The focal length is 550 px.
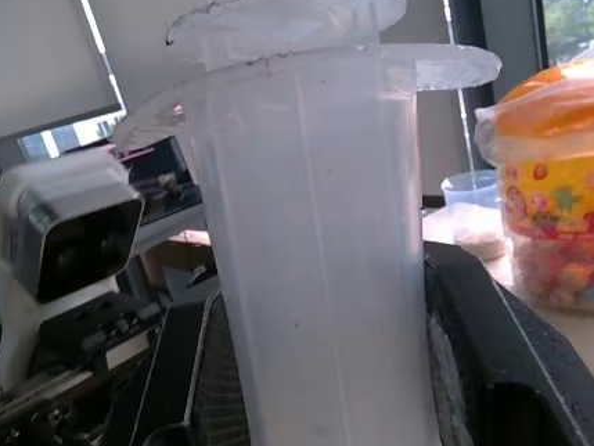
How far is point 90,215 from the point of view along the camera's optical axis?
0.172m

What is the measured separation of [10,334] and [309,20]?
166mm

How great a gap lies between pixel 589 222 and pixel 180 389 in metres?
0.446

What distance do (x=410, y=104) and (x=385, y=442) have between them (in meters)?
0.052

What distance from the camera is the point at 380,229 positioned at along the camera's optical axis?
0.253ft

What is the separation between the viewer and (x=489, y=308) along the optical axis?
0.072 m

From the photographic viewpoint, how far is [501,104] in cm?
46.3

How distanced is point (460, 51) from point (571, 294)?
466 millimetres

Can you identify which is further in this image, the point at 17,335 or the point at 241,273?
the point at 17,335

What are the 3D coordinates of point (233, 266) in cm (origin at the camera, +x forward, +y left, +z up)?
(8.1, 0.9, -0.7)

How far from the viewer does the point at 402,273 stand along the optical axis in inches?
3.15

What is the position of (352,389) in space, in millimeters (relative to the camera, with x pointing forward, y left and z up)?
(83, -9, -26)

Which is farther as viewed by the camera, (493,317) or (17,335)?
(17,335)

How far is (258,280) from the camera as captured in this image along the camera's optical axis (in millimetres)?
79

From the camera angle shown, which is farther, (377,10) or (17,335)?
(17,335)

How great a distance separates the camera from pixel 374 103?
0.243 ft

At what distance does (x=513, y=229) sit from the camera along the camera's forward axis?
1.623ft

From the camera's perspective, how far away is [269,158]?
7.4 cm

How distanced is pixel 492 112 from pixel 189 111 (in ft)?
1.454

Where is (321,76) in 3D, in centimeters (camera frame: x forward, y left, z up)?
(7.1, -0.3, 1.9)
